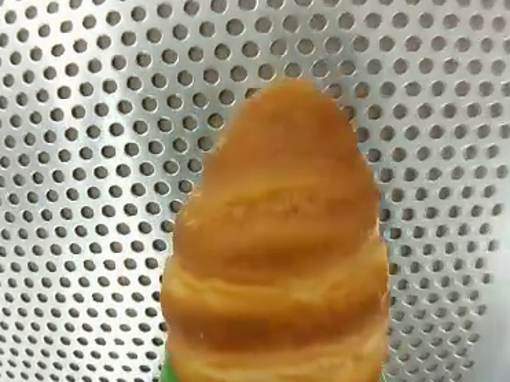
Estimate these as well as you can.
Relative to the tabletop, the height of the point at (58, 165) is zero millimetres.
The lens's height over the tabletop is one hundred fifty-two millimetres.
